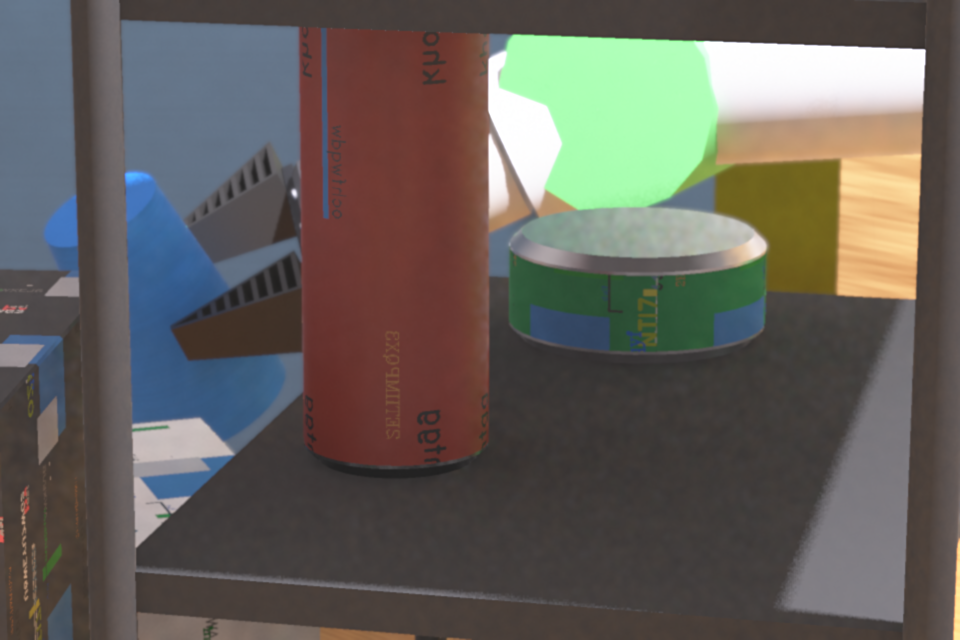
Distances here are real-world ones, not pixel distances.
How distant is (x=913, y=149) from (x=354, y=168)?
1.553 feet

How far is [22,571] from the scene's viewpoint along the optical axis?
2.650 feet

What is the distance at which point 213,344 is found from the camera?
131.1 centimetres

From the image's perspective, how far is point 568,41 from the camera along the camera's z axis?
1.29m

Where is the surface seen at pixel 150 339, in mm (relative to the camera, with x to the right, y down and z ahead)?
(-145, 9, 1325)

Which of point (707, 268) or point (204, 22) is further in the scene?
point (707, 268)

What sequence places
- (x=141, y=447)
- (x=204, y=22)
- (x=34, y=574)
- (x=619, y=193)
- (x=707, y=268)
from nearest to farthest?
(x=204, y=22)
(x=34, y=574)
(x=707, y=268)
(x=141, y=447)
(x=619, y=193)

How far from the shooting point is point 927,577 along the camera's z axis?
717 millimetres

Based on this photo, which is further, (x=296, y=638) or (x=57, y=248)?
(x=57, y=248)

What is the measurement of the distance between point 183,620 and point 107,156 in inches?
12.61

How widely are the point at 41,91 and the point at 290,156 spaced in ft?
0.89

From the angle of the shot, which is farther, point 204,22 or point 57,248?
point 57,248

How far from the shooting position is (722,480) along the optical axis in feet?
2.78

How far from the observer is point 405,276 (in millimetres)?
830

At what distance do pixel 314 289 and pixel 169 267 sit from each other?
0.48 meters

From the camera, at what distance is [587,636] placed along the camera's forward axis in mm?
747

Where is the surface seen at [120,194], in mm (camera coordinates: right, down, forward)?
(-89, -31, 745)

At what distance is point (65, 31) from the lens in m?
3.17

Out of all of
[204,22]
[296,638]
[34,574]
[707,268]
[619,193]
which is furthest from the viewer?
[619,193]

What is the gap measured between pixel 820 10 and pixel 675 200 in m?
2.51

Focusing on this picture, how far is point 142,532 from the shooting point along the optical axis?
3.430 ft

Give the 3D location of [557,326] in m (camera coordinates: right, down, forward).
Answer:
(0.025, 0.002, 0.973)

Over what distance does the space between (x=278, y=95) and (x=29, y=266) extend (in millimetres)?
327
